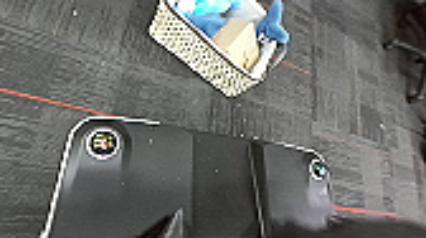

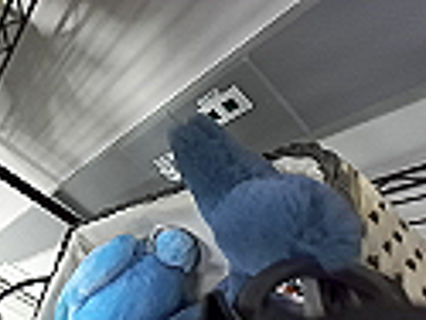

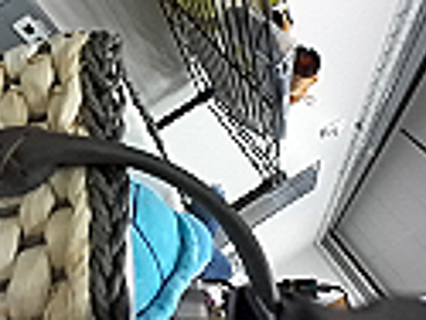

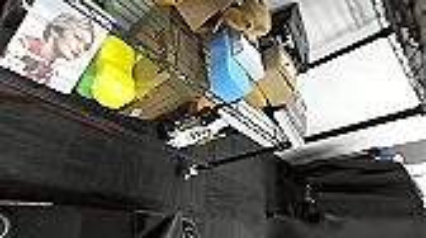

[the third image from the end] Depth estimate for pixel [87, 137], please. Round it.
It's about 53cm away.
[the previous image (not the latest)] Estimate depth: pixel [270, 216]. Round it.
It's 223cm away.
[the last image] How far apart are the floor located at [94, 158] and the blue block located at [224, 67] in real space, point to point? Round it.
66cm or so.
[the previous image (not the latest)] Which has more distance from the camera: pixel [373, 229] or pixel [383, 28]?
Probably pixel [373, 229].
